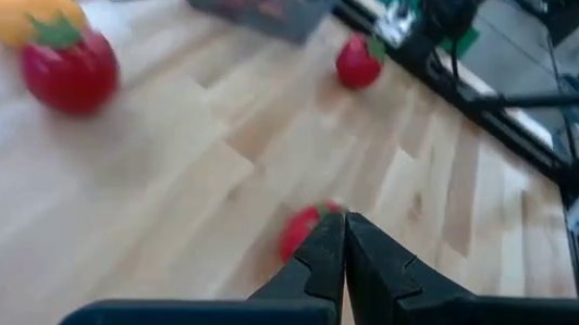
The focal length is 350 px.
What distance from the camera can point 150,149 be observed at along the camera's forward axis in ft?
1.049

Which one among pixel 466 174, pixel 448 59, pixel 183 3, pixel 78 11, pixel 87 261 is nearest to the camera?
pixel 87 261

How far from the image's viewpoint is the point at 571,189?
584mm

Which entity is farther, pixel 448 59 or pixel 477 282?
pixel 448 59

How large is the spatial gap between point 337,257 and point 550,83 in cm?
425.0

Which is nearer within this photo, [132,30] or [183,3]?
[132,30]

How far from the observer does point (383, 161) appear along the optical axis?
0.441 metres

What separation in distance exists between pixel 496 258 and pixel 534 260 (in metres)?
0.078

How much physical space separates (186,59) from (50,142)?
0.169 metres

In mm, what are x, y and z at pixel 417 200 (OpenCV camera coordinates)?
(158, 47, 424)

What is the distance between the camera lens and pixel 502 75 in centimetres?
298.9

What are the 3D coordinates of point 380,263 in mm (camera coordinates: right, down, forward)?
(18, 20, 69)

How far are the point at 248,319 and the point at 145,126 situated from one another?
325mm

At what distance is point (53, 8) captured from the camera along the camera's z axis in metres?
0.300

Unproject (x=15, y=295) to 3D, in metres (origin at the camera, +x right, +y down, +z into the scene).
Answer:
(-0.167, 0.081, 0.224)

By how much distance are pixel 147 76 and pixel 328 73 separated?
0.799ft

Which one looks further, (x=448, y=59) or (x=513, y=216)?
(x=448, y=59)

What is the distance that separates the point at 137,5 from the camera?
0.422 m

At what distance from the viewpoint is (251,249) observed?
0.989ft

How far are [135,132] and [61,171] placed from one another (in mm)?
67

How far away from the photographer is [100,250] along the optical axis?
25.7 centimetres

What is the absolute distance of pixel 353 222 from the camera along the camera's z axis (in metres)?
0.095

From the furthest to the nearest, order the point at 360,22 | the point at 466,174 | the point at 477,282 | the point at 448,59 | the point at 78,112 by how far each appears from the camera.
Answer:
1. the point at 448,59
2. the point at 360,22
3. the point at 466,174
4. the point at 477,282
5. the point at 78,112
